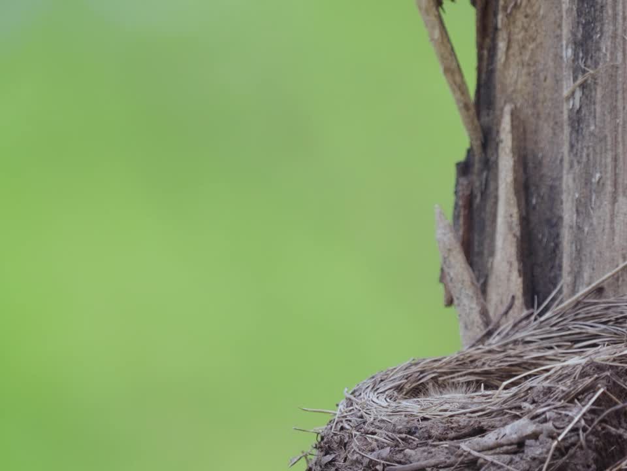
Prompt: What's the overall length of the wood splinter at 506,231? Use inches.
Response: The longest measurement of the wood splinter at 506,231 is around 3.7 inches.

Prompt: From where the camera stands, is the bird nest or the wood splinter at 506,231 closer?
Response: When the bird nest and the wood splinter at 506,231 are compared by distance to the camera, the closer is the bird nest.

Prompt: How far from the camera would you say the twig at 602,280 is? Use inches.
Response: The distance from the camera to the twig at 602,280 comes out to 20.8 inches.

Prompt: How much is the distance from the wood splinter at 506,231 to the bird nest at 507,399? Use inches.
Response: From the wood splinter at 506,231 to the bird nest at 507,399 it is 5.0 inches.

